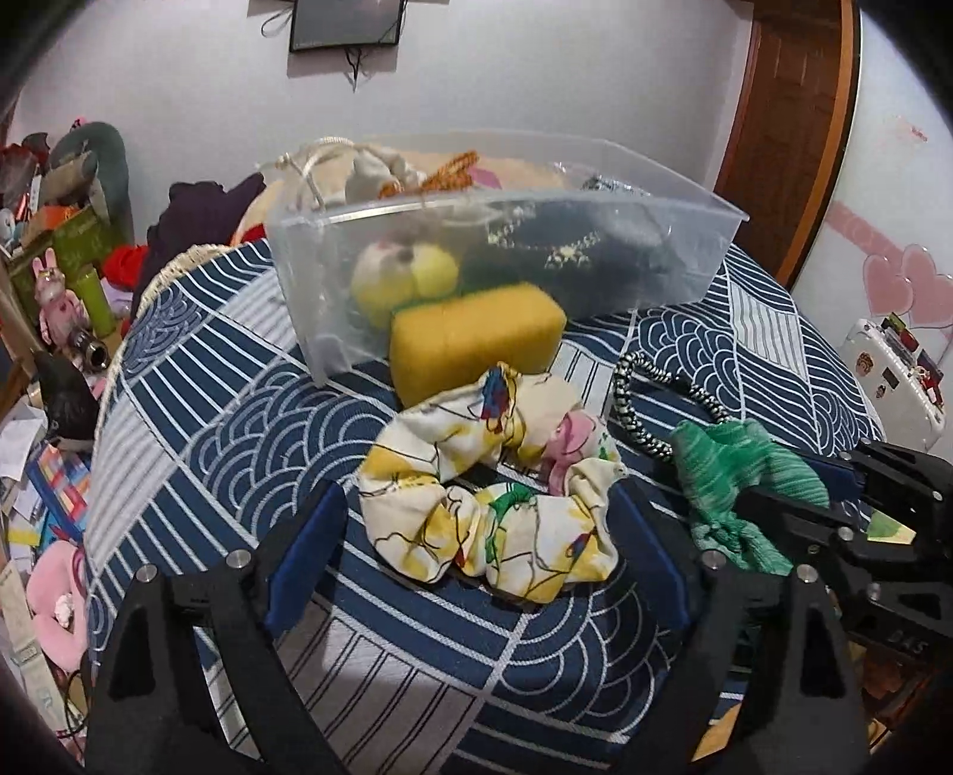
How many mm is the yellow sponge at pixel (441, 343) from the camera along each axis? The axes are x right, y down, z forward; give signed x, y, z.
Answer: (-11, -14, 118)
